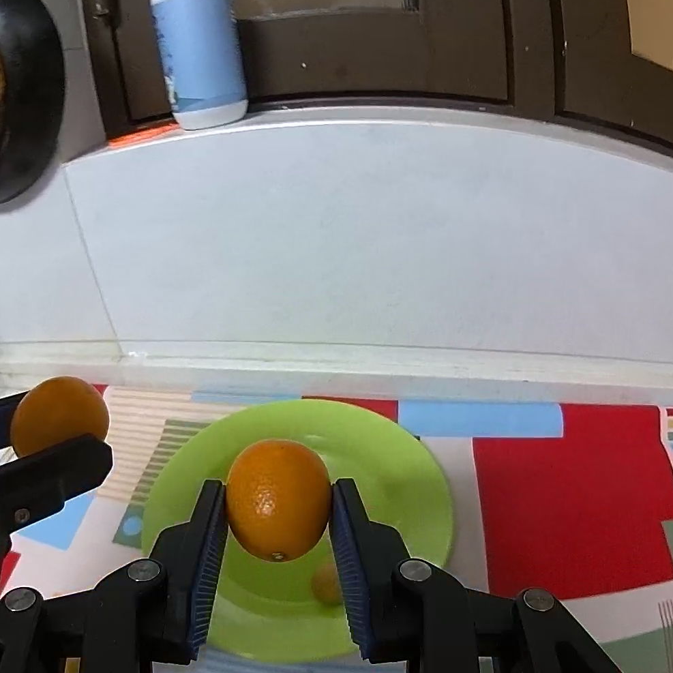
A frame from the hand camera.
[request] The orange at [277, 483] — how wide is it in reality? (Unit: cm)
[reply] Just about 2.8 cm.
[request] I want the one farther from the camera, the green plate at [266, 615] or the orange at [277, 483].
[reply] That's the green plate.
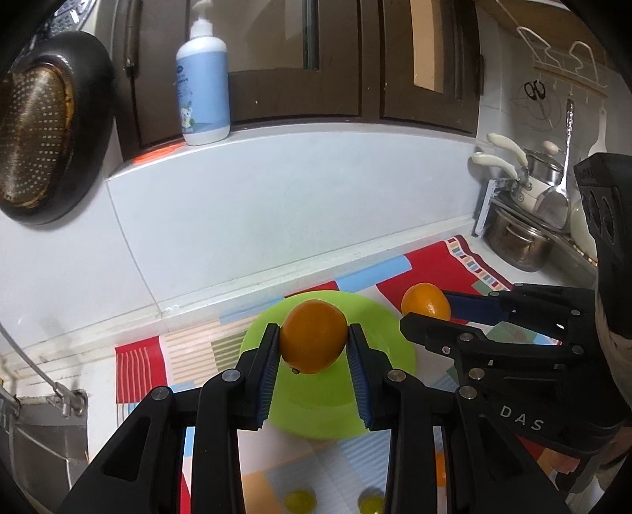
[request] I want the one farther from the camera, the green plate at [316, 405] or the orange at [312, 336].
[reply] That's the green plate.
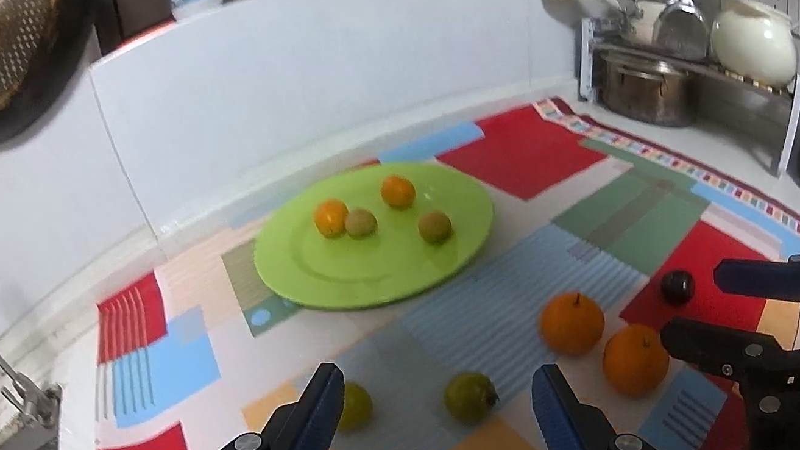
[request] I want the one farther from the camera, the lime-green plate at [312, 269] or the green fruit at [471, 396].
[reply] That's the lime-green plate.
